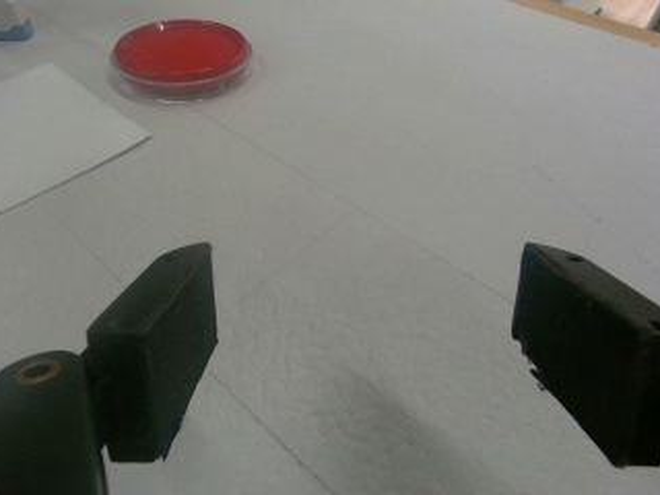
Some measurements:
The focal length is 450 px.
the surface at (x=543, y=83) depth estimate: 28.2 centimeters
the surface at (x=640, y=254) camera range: 18.4 centimeters
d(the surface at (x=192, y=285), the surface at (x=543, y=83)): 27.7 centimeters
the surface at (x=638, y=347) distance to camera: 6.7 centimeters
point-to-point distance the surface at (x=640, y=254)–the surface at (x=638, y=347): 14.3 centimeters
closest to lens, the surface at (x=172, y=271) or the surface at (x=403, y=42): The surface at (x=172, y=271)
